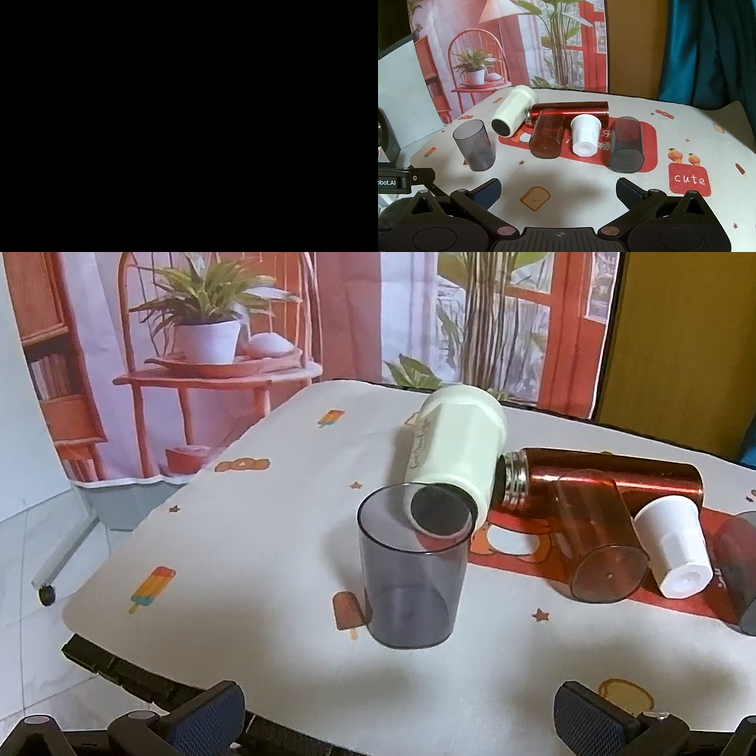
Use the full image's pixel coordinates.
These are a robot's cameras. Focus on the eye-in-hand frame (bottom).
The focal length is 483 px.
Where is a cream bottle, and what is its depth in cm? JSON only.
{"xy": [458, 459], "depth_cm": 36.7}
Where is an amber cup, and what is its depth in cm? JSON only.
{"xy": [602, 539], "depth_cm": 32.4}
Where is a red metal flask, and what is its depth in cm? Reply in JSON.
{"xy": [606, 473], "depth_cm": 39.4}
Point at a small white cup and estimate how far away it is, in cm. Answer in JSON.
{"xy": [673, 546], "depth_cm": 33.6}
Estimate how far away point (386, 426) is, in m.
0.556
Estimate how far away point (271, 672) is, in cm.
30.5
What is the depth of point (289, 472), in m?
0.478
